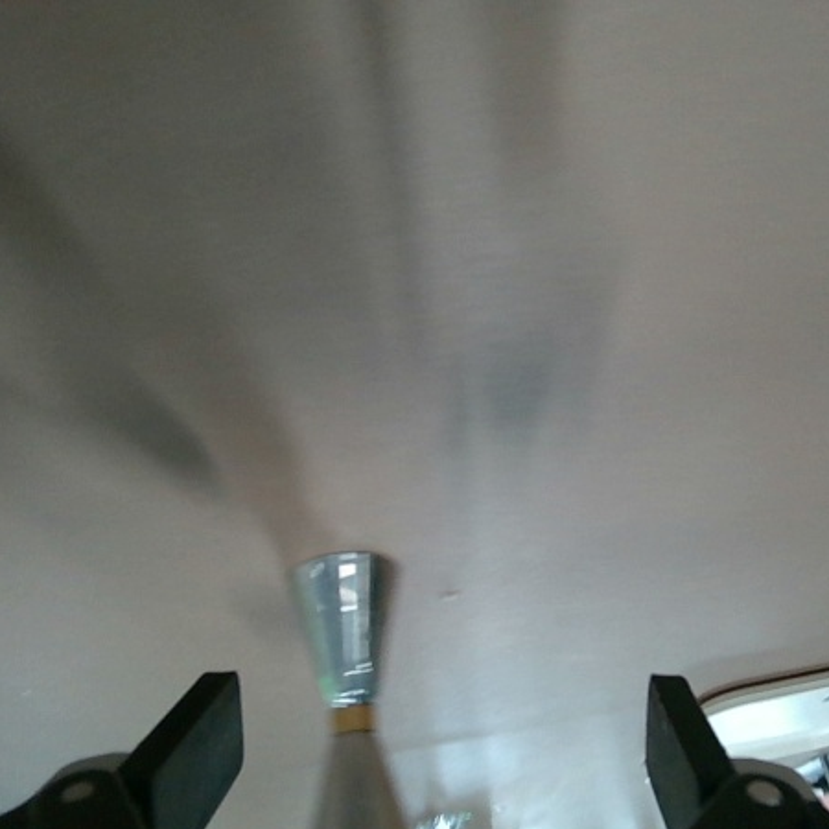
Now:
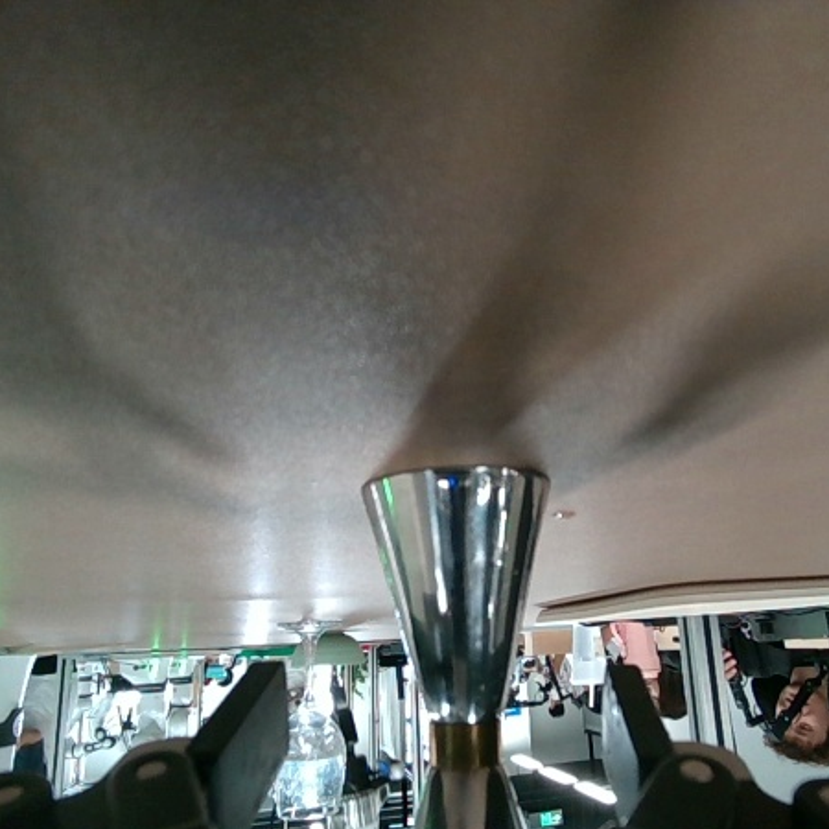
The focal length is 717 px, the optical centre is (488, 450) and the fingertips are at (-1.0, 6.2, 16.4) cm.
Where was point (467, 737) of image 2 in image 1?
[346, 719]
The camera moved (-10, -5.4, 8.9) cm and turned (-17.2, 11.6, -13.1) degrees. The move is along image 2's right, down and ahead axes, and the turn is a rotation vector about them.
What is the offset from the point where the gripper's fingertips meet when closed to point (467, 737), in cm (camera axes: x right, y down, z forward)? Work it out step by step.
In image 1: (346, 719)
Lens distortion: small
With the camera's turn undone = (346, 719) rotated by (17.2, -11.6, 13.1) degrees = (165, 448)
Disparity in x = 165 − 467 = -302 px
Pixels from centre = 165 − 488 = -323 px
Depth = (focal length × move right − pixels from centre × move ahead) / disparity = (717 × (-10) − (-323) × 8.9) / (-302) = (-7170 − (-2874.7)) / (-302) = -4295.3 / (-302) = 14.2 cm
Right of the camera = (x − centre x) × depth / focal length = (467 − 488) × 14.2 / 717 = -0.4 cm
Down from the camera = (y − centre y) × depth / focal length = (737 − 450) × 14.2 / 717 = 5.7 cm
Offset = (right, down, depth) − fingertips = (-0.4, 5.7, 14.2) − (-1.0, 6.2, 16.4) = (0.6, -0.5, -2.2) cm
Would closing now pinch that exact spot? yes
